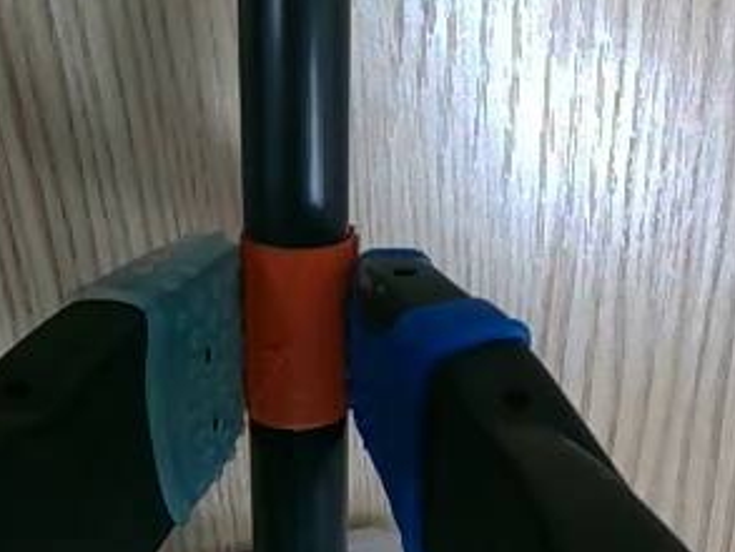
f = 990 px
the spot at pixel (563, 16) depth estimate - 13.4 cm
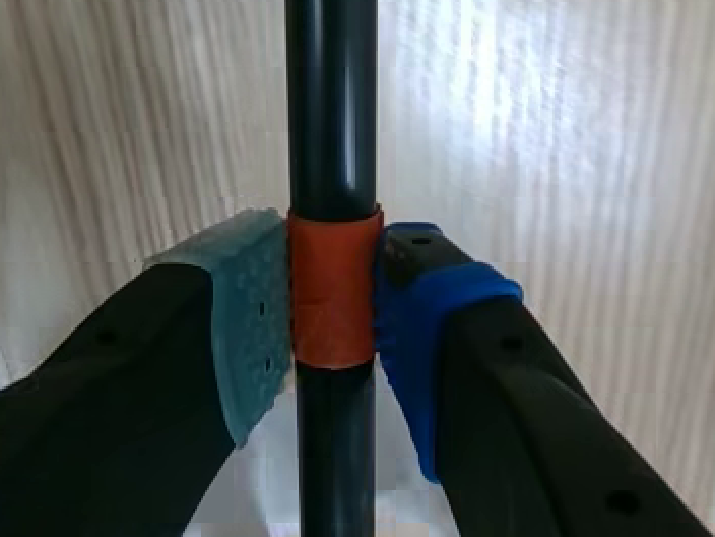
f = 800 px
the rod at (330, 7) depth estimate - 9.4 cm
